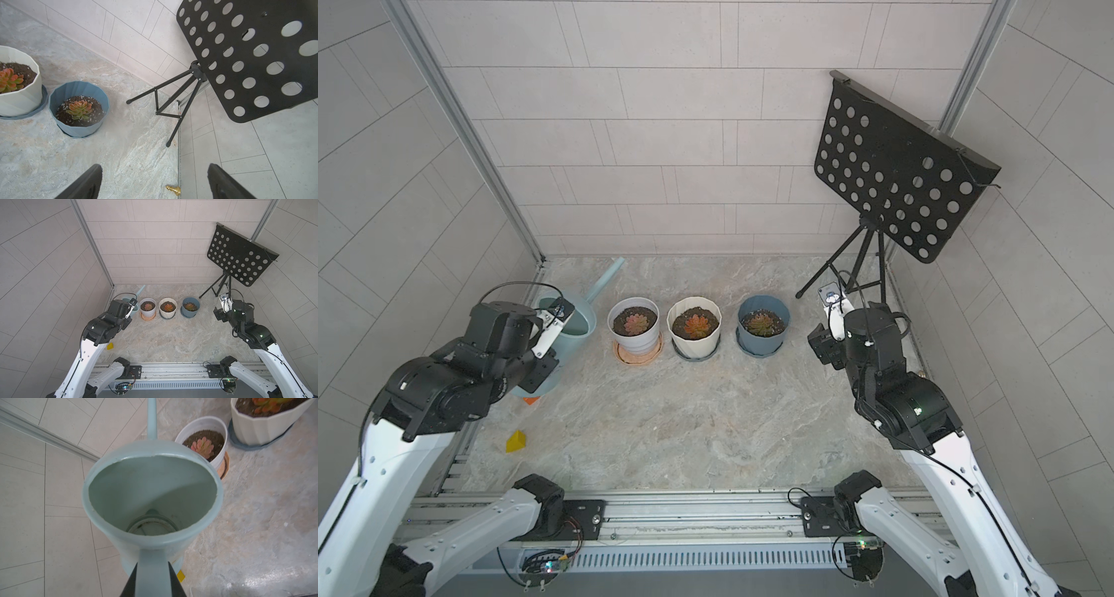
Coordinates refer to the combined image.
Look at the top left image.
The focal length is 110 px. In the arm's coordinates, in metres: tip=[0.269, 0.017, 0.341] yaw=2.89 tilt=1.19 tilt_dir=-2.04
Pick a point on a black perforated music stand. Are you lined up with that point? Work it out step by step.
Black perforated music stand: pixel (249, 56)
Spot straight below the gripper: (99, 191)
Error right in the picture ≈ 0.186 m
Error up in the picture ≈ 0.208 m
Picture right, in the arm's axes = (cos(yaw), sin(yaw)) = (cos(2.89), sin(2.89)) = (-0.969, 0.249)
Picture up, in the arm's axes = (-sin(yaw), cos(yaw)) = (-0.249, -0.969)
Move = error right × picture right + error up × picture up = 0.186 × (-0.969, 0.249) + 0.208 × (-0.249, -0.969) = (-0.232, -0.155) m
Target = tip + move = (0.269, 0.017) + (-0.232, -0.155) = (0.037, -0.138) m
Length of the move = √((-0.232)² + (-0.155)²) = 0.279 m
Lined up (within 0.02 m)? 0.279 ≥ 0.02, so no
